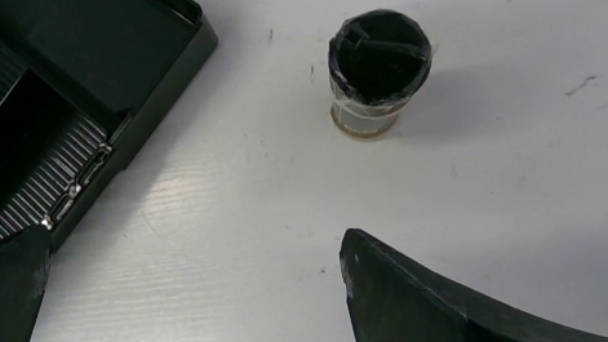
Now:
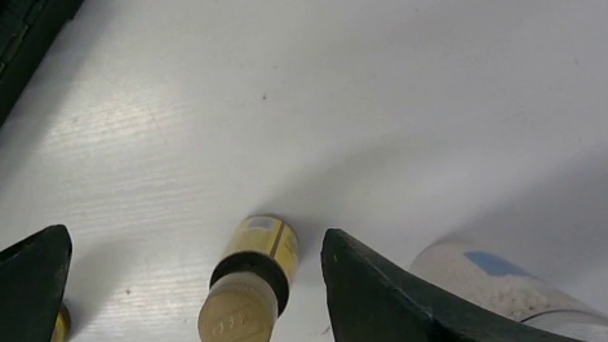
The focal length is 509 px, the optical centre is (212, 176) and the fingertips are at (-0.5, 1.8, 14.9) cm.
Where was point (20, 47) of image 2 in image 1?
[72, 206]
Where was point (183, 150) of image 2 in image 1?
[232, 316]
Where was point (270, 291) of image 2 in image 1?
out of view
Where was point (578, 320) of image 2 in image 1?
out of view
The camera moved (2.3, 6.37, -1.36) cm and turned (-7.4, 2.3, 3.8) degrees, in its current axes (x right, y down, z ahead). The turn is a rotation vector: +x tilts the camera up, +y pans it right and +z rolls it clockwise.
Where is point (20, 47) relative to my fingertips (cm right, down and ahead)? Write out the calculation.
In image 1: (72, 206)
Lens distortion: small
Corrected for the turn = (72, 206) rotated by (7.4, -2.3, -3.8) degrees = (50, 150)
Disparity in y = 150 − 47 = 103 px
Pixels from centre = 150 − 176 = -26 px
Depth = (focal length × move down − pixels from centre × move ahead) / disparity = (509 × 6.37 − (-26) × (-1.36)) / 103 = (3242.33 − 35.36) / 103 = 3206.97 / 103 = 31.1 cm
Right of the camera = (x − centre x) × depth / focal length = (20 − 212) × 31.1 / 509 = -11.7 cm
Down from the camera = (y − centre y) × depth / focal length = (47 − 176) × 31.1 / 509 = -7.9 cm
From the fingertips = (right, down, depth) − fingertips = (-11.7, -7.9, 31.1) − (-0.5, 1.8, 14.9) = (-11.2, -9.7, 16.2) cm
Between the fingers? no
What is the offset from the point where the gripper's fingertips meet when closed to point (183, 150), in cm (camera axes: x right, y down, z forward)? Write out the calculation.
In image 1: (232, 316)
Lens distortion: small
Corrected for the turn = (232, 316) rotated by (7.4, -2.3, -3.8) degrees = (218, 246)
Disparity in y = 246 − 150 = 96 px
Pixels from centre = 246 − 176 = 70 px
Depth = (focal length × move down − pixels from centre × move ahead) / disparity = (509 × 6.37 − 70 × (-1.36)) / 96 = (3242.33 − (-95.2)) / 96 = 3337.53 / 96 = 34.8 cm
Right of the camera = (x − centre x) × depth / focal length = (183 − 212) × 34.8 / 509 = -2.0 cm
Down from the camera = (y − centre y) × depth / focal length = (150 − 176) × 34.8 / 509 = -1.8 cm
From the fingertips = (right, down, depth) − fingertips = (-2.0, -1.8, 34.8) − (-0.5, 1.8, 14.9) = (-1.5, -3.6, 19.9) cm
Between the fingers? no
